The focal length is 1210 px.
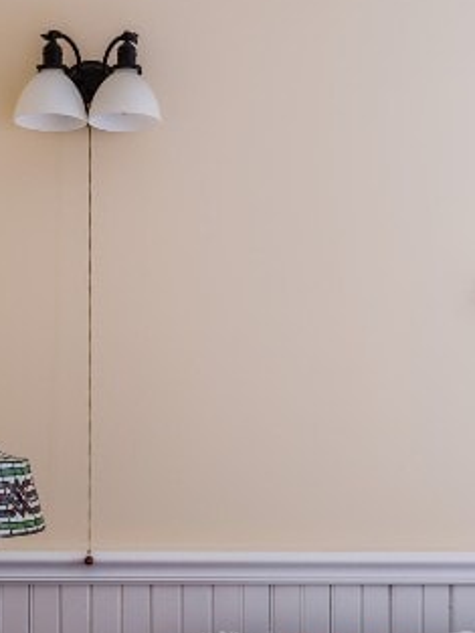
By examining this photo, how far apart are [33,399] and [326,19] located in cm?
101

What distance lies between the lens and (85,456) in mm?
2499

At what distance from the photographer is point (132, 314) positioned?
8.31 ft

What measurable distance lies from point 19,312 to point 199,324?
38cm

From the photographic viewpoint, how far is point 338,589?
250cm

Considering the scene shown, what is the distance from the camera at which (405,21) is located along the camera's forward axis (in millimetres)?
2633

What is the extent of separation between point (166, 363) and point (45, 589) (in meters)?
0.54

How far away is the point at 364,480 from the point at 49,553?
68 centimetres

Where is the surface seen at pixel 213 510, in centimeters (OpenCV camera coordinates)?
(-5, 41, 251)

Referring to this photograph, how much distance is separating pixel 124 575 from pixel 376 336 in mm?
729

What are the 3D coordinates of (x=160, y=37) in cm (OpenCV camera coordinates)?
(-16, -58, 259)

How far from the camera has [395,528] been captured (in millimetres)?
2540

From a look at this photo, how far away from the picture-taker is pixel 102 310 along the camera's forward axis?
2.53 metres

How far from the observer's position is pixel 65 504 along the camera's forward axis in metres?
2.49

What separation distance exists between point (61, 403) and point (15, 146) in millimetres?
547

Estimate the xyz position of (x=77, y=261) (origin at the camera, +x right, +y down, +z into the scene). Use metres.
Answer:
(-0.34, -0.11, 2.53)

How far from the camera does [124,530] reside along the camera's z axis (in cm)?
249

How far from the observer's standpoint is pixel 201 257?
2.55 m
